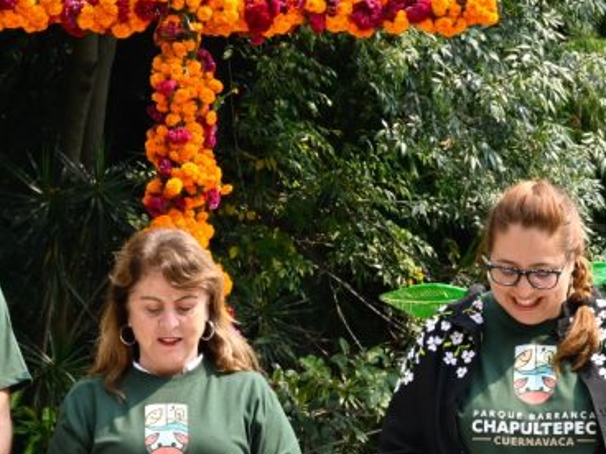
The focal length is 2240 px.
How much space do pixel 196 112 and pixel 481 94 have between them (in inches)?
227

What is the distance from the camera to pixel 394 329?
16.3 metres

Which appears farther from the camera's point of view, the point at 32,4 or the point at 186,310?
the point at 32,4

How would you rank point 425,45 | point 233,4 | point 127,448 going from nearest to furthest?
point 127,448, point 233,4, point 425,45

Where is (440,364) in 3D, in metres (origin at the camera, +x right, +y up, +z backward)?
(0.26, -0.26, -4.35)

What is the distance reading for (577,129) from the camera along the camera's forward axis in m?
15.9

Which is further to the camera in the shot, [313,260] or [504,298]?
[313,260]

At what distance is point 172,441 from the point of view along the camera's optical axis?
13.7ft

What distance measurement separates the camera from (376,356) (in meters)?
15.1

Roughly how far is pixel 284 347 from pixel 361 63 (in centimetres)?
202

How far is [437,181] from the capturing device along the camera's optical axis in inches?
607

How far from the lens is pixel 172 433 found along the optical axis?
4194 mm

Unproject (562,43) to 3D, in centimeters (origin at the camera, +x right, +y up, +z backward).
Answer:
(171, 122, -1505)

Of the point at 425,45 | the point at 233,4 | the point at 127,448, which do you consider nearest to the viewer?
the point at 127,448

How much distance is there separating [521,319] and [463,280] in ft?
36.4

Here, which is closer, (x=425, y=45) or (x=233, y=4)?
(x=233, y=4)

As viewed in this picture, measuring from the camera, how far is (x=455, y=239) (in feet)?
55.2

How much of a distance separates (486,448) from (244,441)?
17.9 inches

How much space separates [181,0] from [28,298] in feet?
21.4

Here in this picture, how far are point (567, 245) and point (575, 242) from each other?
4 cm

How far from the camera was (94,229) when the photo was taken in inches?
589

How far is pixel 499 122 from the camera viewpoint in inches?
575

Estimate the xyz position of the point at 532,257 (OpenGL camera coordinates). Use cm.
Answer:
(43, -6, -423)
